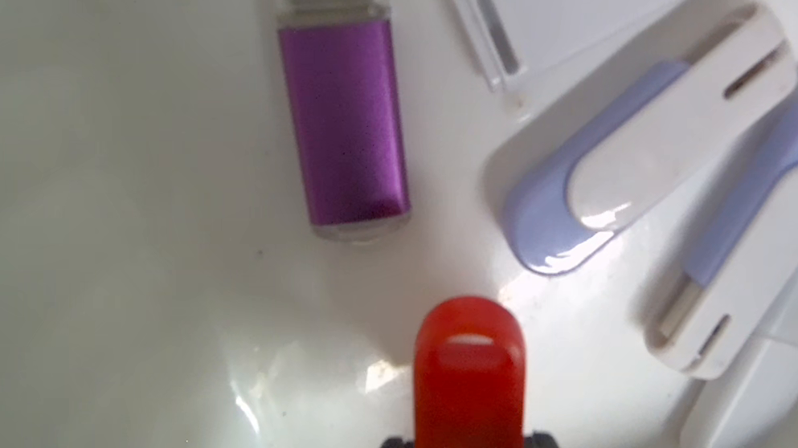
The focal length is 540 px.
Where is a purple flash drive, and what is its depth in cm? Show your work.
Location: (333, 11)
Edges: (284, 73), (393, 61)
Size in the image = sqrt((393 - 284)**2 + (73 - 61)**2) = 110 px
Real size ~ 1.6 cm
Depth = focal length * real size / size in the image = 540 * 1.6 / 110 = 7.9 cm
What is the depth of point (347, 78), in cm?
8.4
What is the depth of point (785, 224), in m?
0.107
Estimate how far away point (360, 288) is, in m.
0.105
